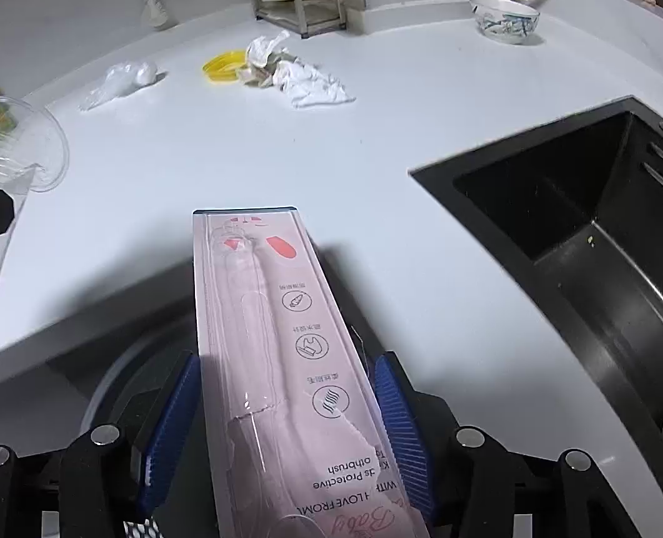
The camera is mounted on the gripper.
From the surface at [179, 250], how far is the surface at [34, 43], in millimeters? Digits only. 630
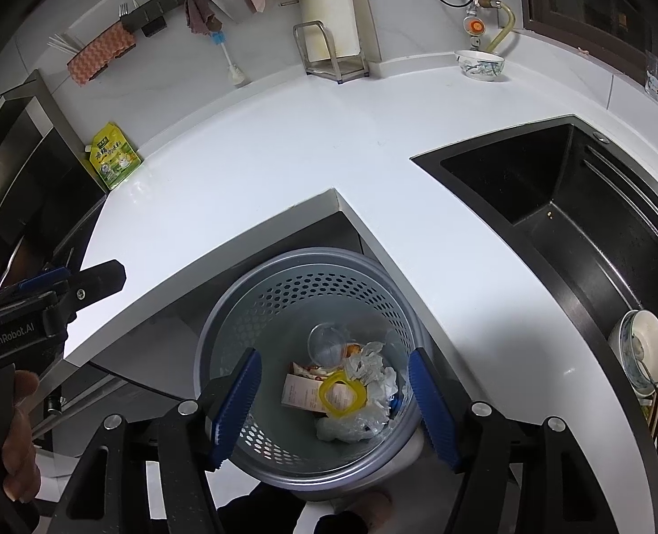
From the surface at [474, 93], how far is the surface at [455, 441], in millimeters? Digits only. 567
